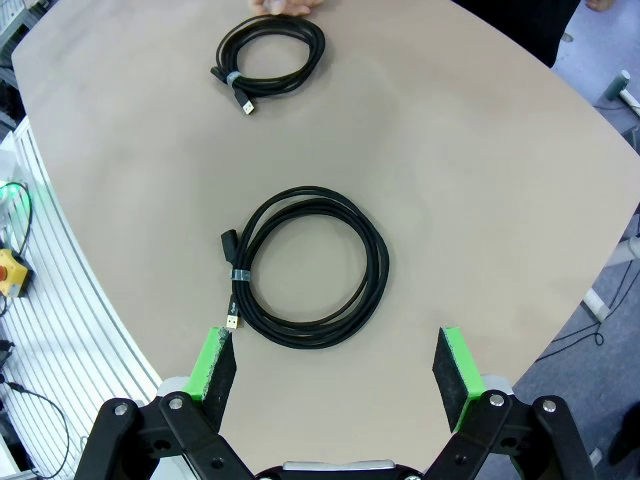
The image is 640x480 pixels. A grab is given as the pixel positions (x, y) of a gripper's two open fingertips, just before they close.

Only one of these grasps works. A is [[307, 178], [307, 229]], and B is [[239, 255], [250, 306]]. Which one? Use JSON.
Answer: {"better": "A", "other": "too_narrow"}

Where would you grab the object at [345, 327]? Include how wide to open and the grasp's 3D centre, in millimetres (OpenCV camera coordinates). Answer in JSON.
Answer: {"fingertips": [[220, 280], [270, 280]], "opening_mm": 54, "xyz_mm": [-78, 31, 362]}

